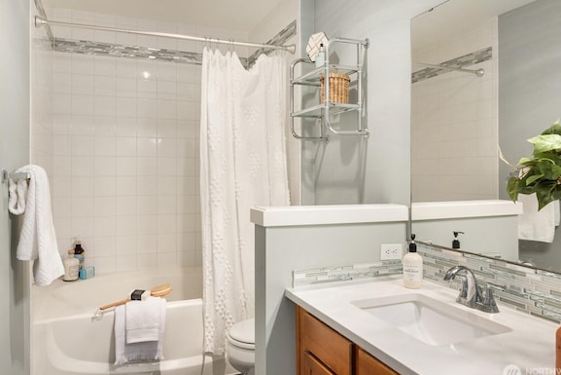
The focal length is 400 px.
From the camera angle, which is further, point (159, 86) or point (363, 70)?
point (159, 86)

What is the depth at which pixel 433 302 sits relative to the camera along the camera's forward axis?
1400mm

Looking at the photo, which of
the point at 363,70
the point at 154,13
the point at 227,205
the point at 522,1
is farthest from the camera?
the point at 154,13

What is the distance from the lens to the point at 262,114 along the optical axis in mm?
2462

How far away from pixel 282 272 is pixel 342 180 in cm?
85

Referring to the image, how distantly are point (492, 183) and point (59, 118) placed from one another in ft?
9.90

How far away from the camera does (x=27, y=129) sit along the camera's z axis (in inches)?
77.4

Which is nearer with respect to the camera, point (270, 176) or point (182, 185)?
point (270, 176)

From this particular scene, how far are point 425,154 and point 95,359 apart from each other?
210 cm

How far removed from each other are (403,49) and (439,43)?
9.2 inches

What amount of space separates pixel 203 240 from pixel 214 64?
3.47ft

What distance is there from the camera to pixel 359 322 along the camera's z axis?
1.19 meters

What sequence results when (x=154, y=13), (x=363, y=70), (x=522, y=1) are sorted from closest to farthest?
(x=522, y=1), (x=363, y=70), (x=154, y=13)

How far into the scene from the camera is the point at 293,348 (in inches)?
61.6

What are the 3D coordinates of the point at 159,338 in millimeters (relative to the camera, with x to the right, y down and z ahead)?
(-691, 863, 2284)

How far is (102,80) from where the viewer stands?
10.4ft

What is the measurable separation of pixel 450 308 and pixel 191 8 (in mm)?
2677

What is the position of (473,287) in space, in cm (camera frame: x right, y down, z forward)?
(64, 33, 131)

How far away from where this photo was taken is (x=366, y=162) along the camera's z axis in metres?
2.04

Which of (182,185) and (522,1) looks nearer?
(522,1)

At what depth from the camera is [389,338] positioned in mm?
1069

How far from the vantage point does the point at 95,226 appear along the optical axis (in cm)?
319

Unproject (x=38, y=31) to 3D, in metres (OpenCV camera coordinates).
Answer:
(-1.40, -0.90, 2.27)
